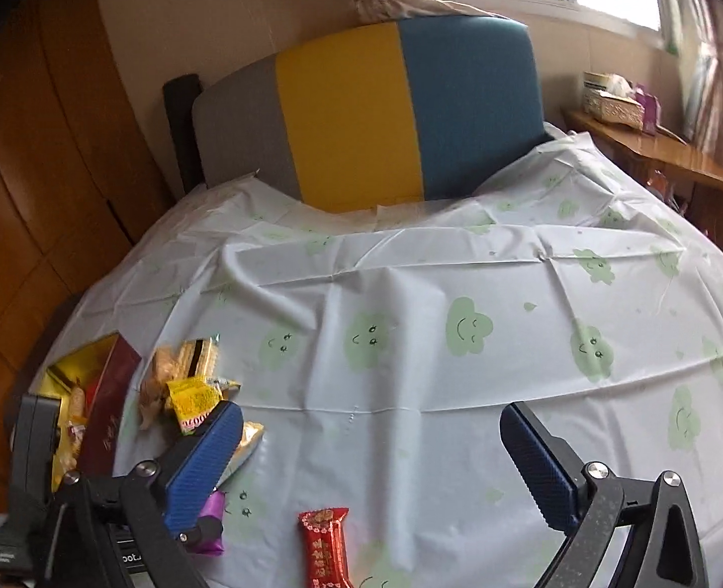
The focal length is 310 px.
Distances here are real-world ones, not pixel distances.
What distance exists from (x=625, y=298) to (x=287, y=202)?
0.83m

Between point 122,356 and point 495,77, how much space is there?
3.254 ft

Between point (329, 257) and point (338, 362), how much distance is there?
0.16m

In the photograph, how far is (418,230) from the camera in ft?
1.31

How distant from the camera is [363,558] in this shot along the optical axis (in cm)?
14.8

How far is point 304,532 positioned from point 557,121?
4.439 feet

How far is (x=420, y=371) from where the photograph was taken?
0.25 m

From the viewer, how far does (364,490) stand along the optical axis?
0.615ft

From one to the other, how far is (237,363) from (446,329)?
0.21m

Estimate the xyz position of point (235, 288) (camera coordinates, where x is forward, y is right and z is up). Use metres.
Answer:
(0.382, -0.165, 0.008)

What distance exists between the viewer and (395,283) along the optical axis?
12.93 inches

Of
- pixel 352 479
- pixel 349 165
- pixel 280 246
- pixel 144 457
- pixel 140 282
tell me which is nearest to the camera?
pixel 352 479

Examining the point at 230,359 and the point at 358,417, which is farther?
the point at 230,359

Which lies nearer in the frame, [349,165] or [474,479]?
[474,479]

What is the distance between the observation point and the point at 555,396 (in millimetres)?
202

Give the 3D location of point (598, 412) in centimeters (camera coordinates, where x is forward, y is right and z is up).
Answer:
(17.9, 18.8, -9.2)

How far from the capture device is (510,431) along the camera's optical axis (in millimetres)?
90

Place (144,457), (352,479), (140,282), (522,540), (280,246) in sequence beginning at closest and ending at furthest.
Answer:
(522,540)
(352,479)
(144,457)
(280,246)
(140,282)

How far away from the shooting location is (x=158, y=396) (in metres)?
0.25

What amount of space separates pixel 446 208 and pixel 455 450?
2.062 feet

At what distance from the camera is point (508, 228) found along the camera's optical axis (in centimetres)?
36.3

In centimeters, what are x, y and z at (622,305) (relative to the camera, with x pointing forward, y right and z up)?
(23.8, 27.3, -0.7)

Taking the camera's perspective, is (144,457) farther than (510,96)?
No
